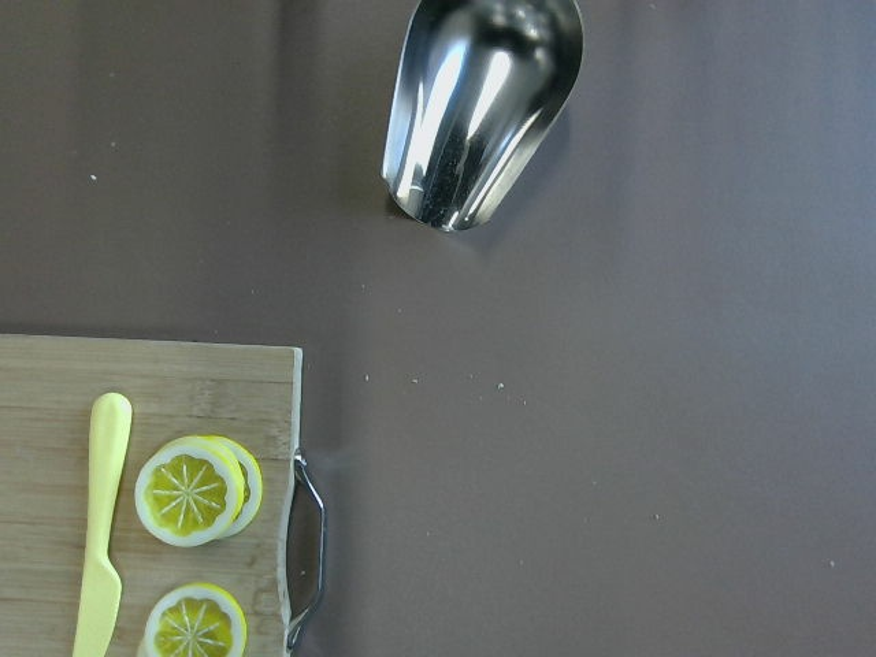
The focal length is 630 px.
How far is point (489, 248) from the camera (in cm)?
38.5
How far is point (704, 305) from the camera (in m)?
0.384
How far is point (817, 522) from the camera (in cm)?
38.1
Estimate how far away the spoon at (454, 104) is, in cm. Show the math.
Physical span ≈ 9.1 cm
Opposite edges: (394, 92), (552, 124)
Span in pixels = √((552 − 394)² + (124 − 92)²) = 161 px
Distance from the camera = focal length × physical span ÷ span in pixels = 630 × 9.1 ÷ 161 = 35.6 cm
